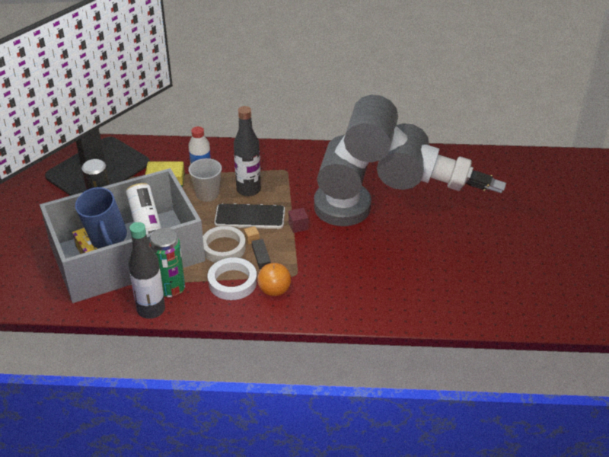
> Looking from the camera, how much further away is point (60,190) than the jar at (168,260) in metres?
0.34
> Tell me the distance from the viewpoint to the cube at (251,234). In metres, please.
2.03
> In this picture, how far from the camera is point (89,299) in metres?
1.92
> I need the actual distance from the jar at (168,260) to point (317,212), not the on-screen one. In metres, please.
0.42
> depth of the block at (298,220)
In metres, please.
2.05
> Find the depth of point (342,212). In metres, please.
2.07
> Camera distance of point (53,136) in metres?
2.07
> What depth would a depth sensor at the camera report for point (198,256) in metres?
1.98
